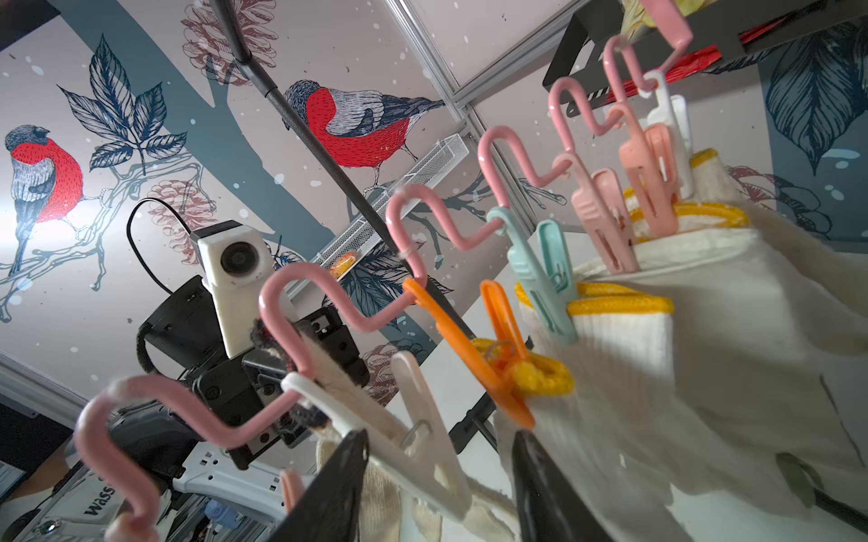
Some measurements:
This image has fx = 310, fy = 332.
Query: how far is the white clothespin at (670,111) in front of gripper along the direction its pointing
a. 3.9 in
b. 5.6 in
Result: b
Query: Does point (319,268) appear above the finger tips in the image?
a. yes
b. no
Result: a
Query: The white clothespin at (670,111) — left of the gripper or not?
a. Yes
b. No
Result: b
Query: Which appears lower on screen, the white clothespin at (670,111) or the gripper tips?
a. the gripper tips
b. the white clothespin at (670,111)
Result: a
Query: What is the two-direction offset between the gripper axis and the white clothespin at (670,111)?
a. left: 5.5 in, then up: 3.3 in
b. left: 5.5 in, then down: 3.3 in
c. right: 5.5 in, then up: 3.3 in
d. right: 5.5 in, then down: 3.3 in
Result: c
